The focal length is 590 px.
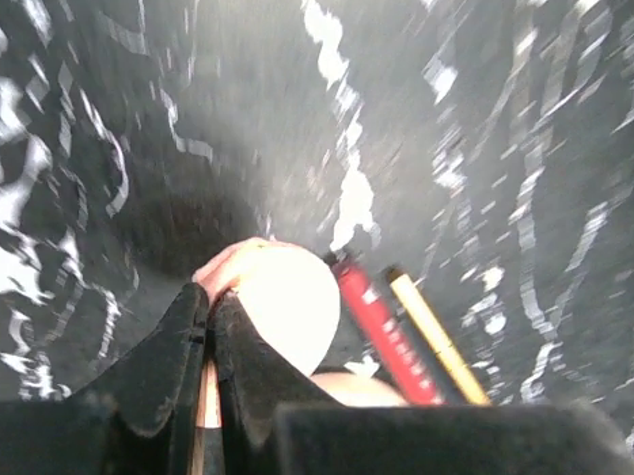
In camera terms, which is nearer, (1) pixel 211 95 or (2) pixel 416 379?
(1) pixel 211 95

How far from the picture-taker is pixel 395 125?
0.211 meters

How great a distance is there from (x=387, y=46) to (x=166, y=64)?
0.073m

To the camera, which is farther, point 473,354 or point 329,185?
point 473,354

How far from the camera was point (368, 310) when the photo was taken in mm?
223

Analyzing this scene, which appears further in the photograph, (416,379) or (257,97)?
(416,379)

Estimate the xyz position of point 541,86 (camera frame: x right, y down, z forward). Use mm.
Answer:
(78, -54, 221)

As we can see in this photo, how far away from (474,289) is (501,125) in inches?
2.59

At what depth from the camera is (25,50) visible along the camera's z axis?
0.167m

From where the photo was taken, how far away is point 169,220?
20.0 cm

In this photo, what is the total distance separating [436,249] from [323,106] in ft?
0.240

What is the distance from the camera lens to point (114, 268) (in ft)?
0.657

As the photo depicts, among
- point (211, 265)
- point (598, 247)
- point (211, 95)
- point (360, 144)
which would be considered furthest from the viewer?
point (598, 247)

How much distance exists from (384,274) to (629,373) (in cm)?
13.4

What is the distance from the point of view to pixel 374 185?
0.217 meters

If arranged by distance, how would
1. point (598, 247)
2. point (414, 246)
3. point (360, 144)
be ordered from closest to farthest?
point (360, 144) → point (414, 246) → point (598, 247)

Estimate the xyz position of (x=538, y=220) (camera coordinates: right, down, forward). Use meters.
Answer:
(0.084, -0.007, 0.243)

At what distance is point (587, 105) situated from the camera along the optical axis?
0.752 ft

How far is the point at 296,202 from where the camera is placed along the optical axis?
21.1cm

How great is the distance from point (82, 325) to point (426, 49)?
0.508 feet

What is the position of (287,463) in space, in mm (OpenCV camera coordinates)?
(-2, 12, 32)

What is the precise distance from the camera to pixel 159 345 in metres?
0.098
